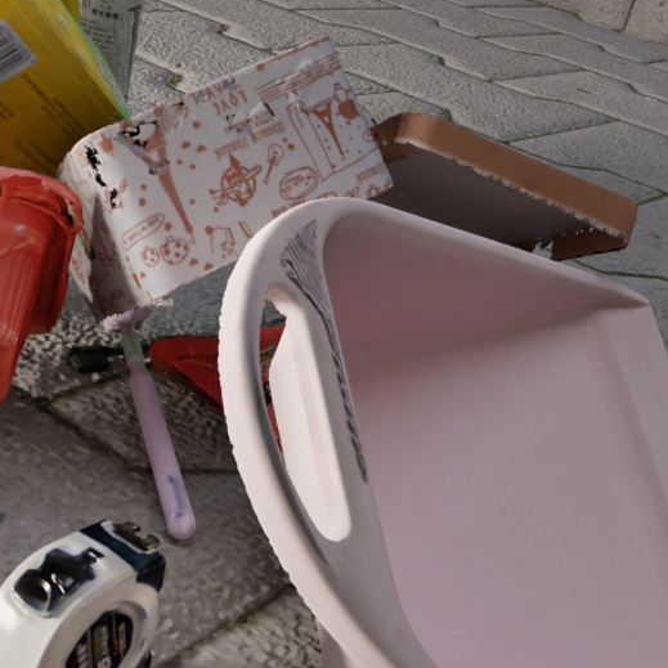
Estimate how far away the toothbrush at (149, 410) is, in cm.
60.7
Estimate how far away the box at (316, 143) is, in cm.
60.2
